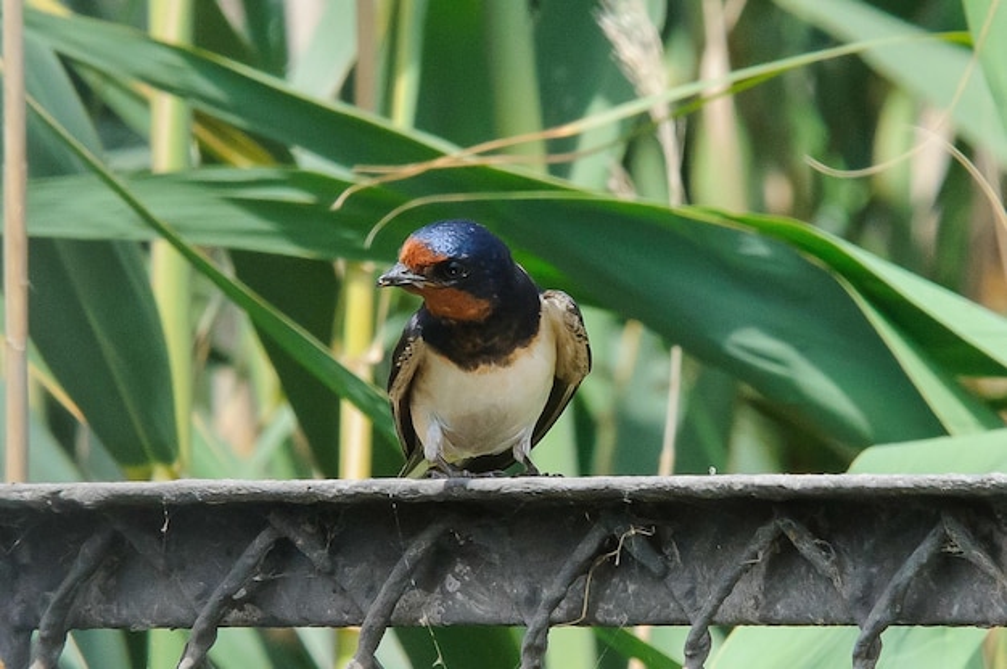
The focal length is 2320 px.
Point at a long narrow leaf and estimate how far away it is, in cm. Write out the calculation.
Position in the image: (245, 299)
Edge pixels: (29, 100), (393, 431)
Span in pixels = √((393 - 29)² + (431 - 100)²) = 492 px
True span ≈ 15.8 cm
Depth = focal length × true span / span in pixels = 2320 × 15.8 / 492 = 74.5 cm
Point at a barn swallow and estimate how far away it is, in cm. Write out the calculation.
Position in the image: (478, 356)
Edge pixels: (468, 221), (485, 471)
Span in pixels = √((485 - 468)² + (471 - 221)²) = 251 px
True span ≈ 9.1 cm
Depth = focal length × true span / span in pixels = 2320 × 9.1 / 251 = 84.1 cm
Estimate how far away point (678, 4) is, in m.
1.019
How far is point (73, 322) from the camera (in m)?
0.799
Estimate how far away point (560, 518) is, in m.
0.576
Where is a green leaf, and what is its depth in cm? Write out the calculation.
Position in the image: (97, 303)
Edge pixels: (29, 39), (139, 463)
Span in pixels = √((139 - 29)² + (463 - 39)²) = 438 px
True span ≈ 15.1 cm
Depth = focal length × true span / span in pixels = 2320 × 15.1 / 438 = 80.0 cm
